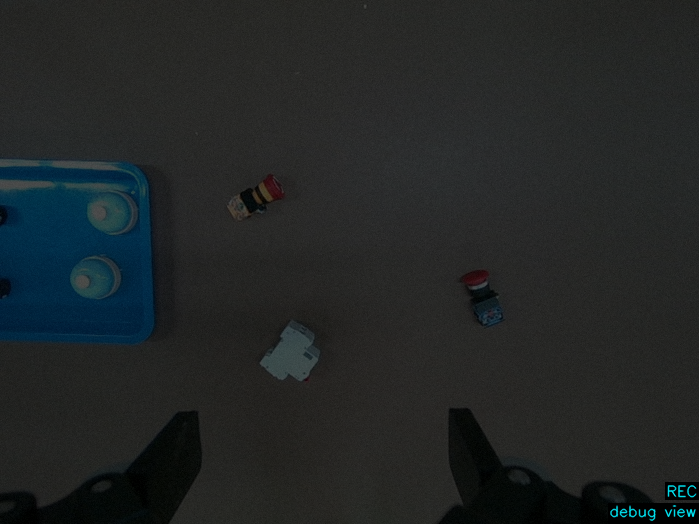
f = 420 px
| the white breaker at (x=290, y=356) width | 0.07 meters. |
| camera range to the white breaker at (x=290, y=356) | 0.61 meters. |
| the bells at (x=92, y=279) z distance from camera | 0.60 meters. |
